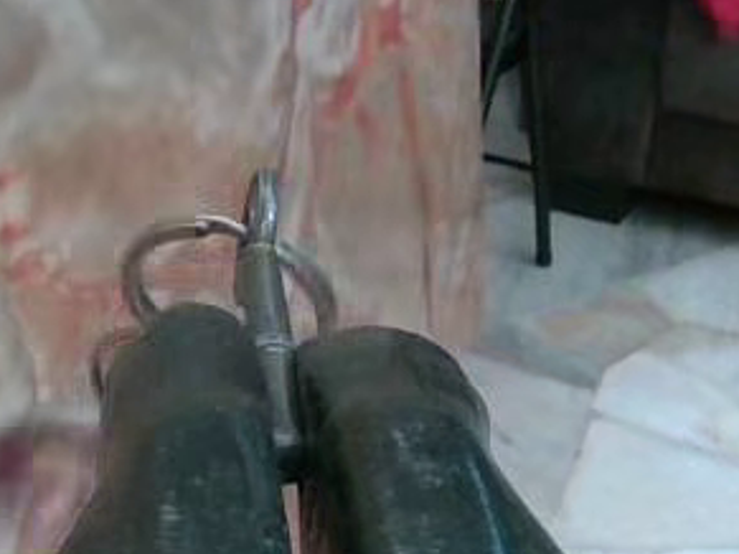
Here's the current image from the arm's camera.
Depth-wise, of the spot at (473, 524) and the spot at (265, 235), the nearer is the spot at (473, 524).
The range from the camera to the spot at (16, 364) is 42.4 cm.
The distance from the camera to the spot at (250, 496) is 6.7 cm.
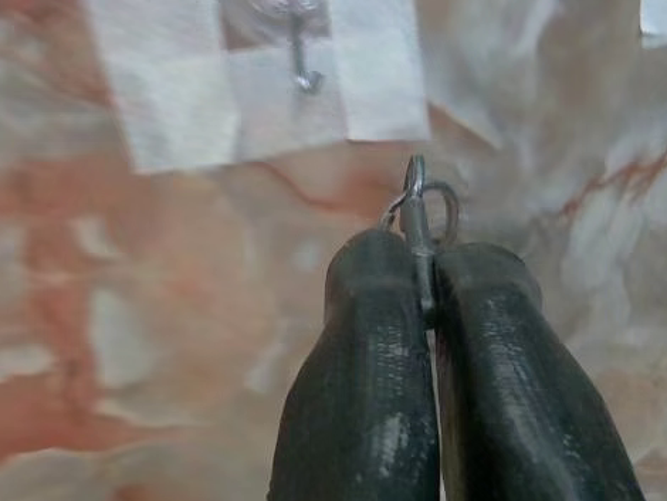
Depth-wise, of the spot at (636, 92) and the small metal hook located at (298, 47), the nearer is the small metal hook located at (298, 47).
The range from the camera to the spot at (666, 444) is 37.4 cm.
The distance from the camera to the spot at (664, 78) is 26.2 cm.
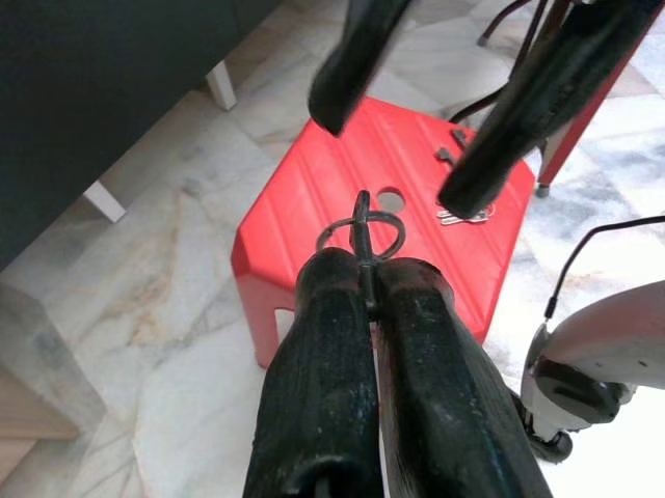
Depth-wise, of the thin metal hook located at (361, 230) and the spot at (400, 89), the nearer is the thin metal hook located at (361, 230).
The range from the camera to the spot at (128, 330) is 82.5 cm.
The distance from the camera to the spot at (123, 363) is 79.7 cm.
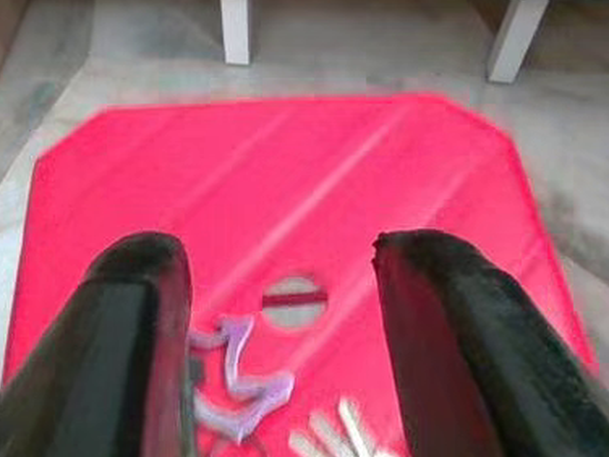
Depth-wise, of the purple clip located at (238, 388) and the spot at (396, 143), the nearer is the purple clip located at (238, 388).
The range from the camera to the spot at (235, 292) is 29.4 cm.
The distance from the camera to the spot at (59, 115) is 90.8 cm.
